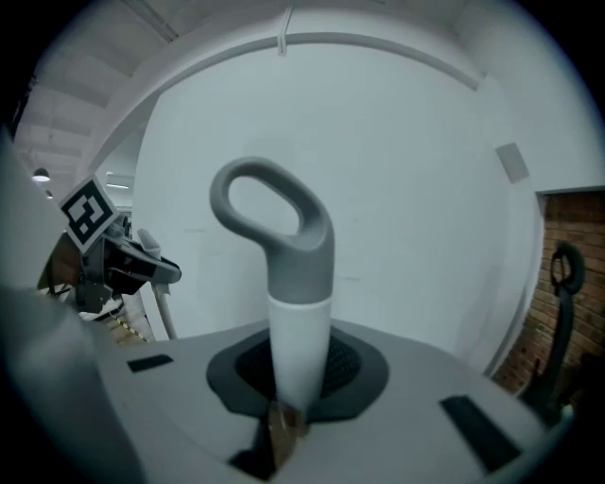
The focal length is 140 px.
The estimated depth of the spot at pixel x=424, y=231 from the camera is 42 centimeters.
By my estimate, the spot at pixel x=378, y=197 is 43 centimeters from the camera.
The camera's distance to the spot at pixel x=427, y=296 comes out to 44 centimeters.
Along the camera's viewing axis, the spot at pixel x=380, y=185 is 43 centimeters out.
